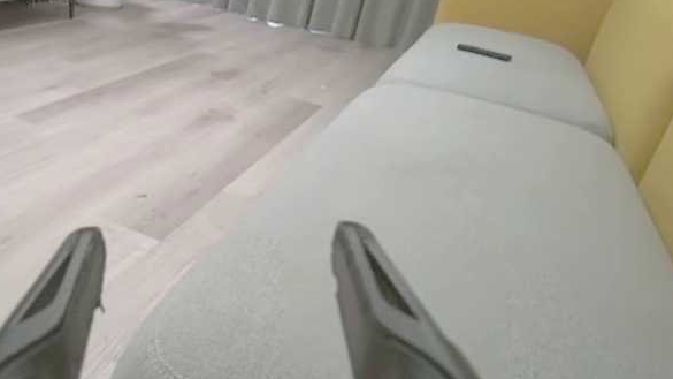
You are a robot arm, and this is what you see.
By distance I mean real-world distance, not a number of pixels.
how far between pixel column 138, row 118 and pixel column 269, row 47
Approx. 1.37 m
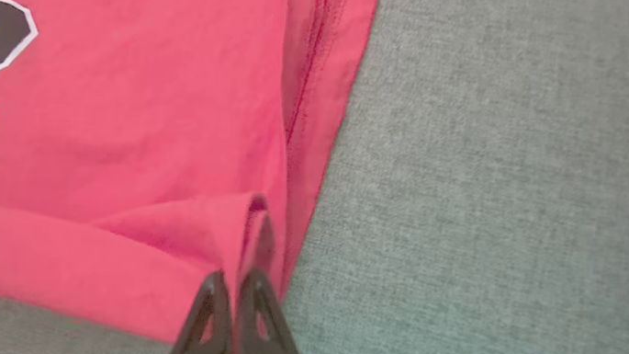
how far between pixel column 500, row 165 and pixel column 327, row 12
Approx. 0.09 m
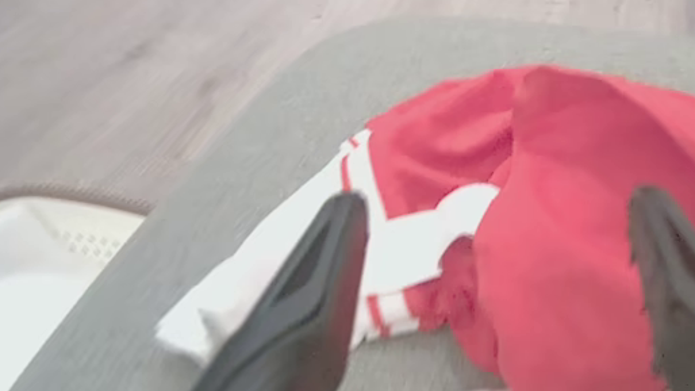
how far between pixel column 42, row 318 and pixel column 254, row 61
Approx. 0.55 m
